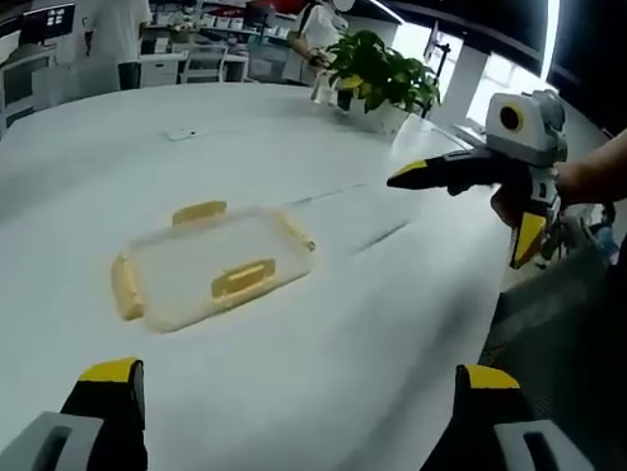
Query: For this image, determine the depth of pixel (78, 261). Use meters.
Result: 0.191
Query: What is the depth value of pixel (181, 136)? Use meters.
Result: 0.450
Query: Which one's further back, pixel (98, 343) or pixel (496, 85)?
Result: pixel (496, 85)
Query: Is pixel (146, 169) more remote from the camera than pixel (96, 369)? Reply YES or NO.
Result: YES.
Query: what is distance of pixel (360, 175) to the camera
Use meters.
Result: 0.503
